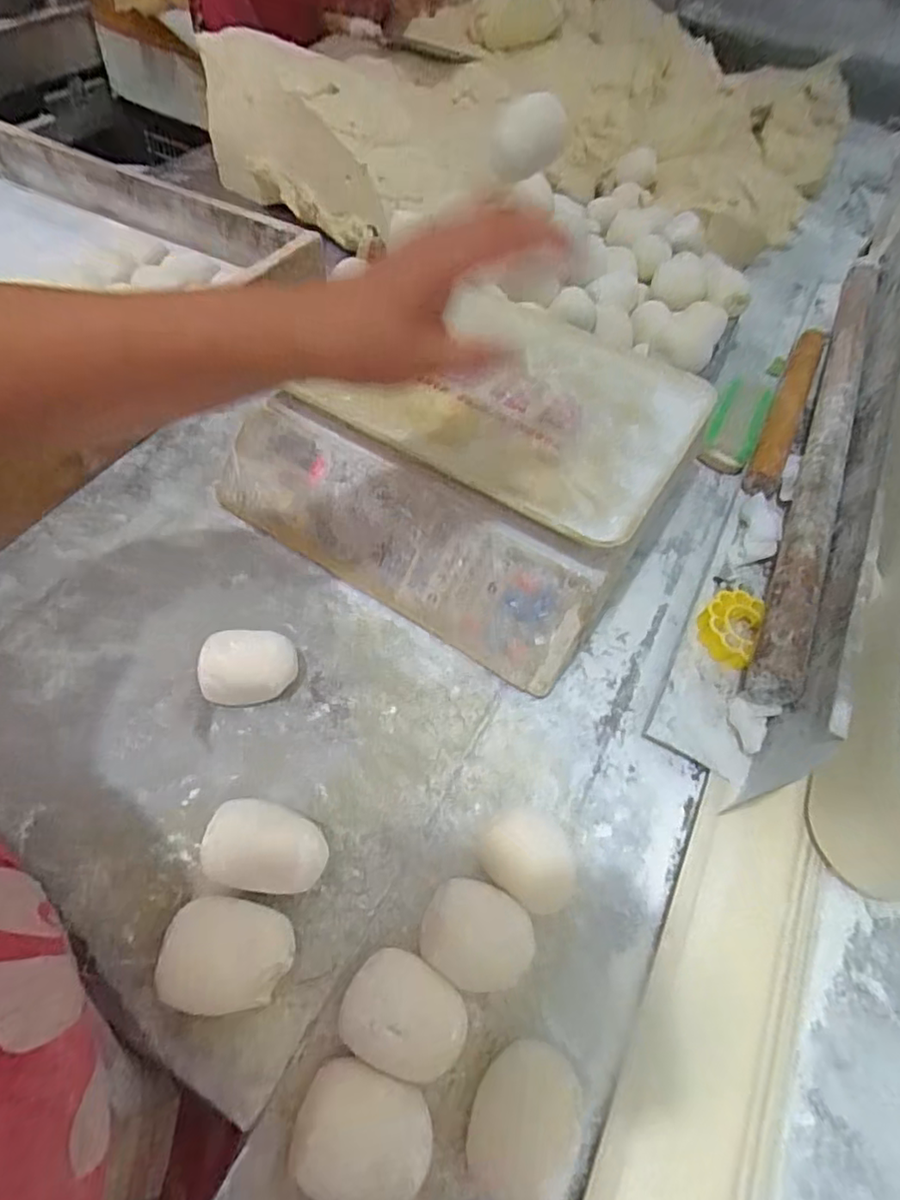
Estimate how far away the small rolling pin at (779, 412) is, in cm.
64.5
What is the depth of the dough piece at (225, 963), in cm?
32.1
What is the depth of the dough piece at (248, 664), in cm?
42.0
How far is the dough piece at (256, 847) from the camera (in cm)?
35.2
